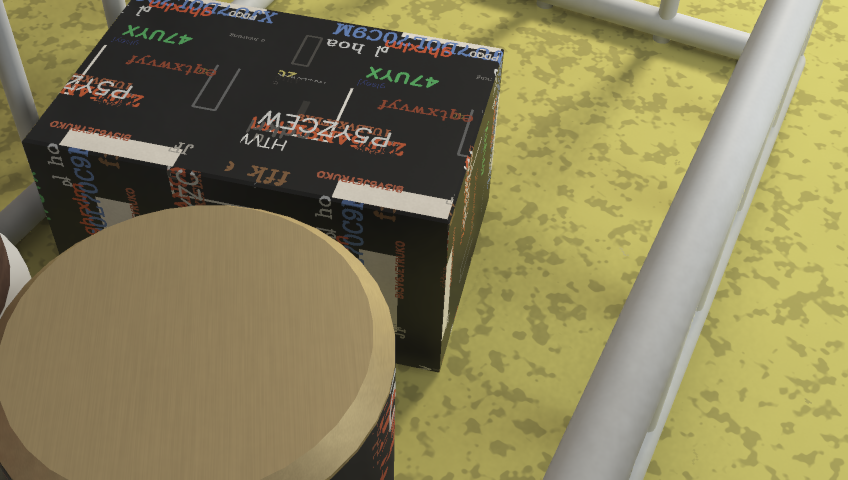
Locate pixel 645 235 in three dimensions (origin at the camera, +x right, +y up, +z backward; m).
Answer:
(0.077, 0.002, -0.360)

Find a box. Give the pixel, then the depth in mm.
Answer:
(285,141), 288 mm

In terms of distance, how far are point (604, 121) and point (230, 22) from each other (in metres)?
0.152

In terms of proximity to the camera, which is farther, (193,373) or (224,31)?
(224,31)

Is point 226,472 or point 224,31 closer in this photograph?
point 226,472

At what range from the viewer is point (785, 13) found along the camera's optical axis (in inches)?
8.92

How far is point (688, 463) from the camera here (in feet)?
0.977

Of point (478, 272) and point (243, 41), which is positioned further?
point (478, 272)

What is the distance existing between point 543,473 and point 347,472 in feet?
0.423

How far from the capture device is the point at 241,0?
427 millimetres

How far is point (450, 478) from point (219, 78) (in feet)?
0.438

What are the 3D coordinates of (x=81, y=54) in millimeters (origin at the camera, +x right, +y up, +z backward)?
(-138, 75, -420)

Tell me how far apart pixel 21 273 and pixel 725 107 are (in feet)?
0.495

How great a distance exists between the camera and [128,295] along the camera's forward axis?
0.630 ft

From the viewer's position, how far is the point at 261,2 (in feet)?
1.418

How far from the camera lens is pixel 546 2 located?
448mm

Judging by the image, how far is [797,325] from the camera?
33.4 cm

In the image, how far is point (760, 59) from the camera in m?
0.215
